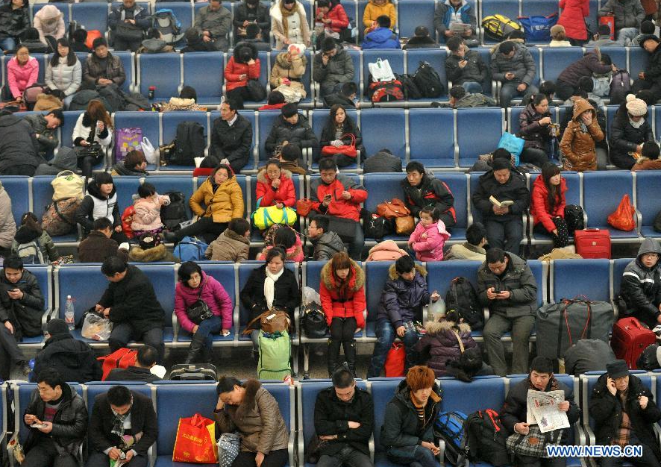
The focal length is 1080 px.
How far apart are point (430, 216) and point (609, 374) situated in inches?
121

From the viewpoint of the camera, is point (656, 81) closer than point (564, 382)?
No

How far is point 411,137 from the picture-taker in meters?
13.3

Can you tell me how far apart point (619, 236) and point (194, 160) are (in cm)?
512

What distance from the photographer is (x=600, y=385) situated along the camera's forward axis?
853 centimetres

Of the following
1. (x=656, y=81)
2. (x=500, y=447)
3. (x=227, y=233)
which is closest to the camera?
(x=500, y=447)

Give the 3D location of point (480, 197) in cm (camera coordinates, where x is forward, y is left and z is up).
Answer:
(1179, -164, 40)

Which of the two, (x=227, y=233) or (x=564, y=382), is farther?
(x=227, y=233)

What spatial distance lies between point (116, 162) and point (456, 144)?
4204 millimetres

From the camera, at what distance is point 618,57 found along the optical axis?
1487 cm

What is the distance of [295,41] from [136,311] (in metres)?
6.60

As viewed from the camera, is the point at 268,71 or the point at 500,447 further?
the point at 268,71

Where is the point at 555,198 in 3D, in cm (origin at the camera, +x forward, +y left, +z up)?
(1172, -245, 39)

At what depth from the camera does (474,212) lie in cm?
1202

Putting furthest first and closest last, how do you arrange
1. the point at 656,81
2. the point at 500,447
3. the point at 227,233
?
the point at 656,81, the point at 227,233, the point at 500,447

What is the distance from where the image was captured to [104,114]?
13041mm

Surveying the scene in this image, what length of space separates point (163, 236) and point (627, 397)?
5.46 meters

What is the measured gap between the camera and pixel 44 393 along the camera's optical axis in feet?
27.3

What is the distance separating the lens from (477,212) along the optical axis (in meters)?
12.0

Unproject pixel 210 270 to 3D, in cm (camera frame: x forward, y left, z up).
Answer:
(1054, 117, -36)

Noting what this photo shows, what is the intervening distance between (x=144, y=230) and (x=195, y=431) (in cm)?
371

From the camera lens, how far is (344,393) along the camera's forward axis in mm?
8406

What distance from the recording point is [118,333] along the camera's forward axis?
1004 cm
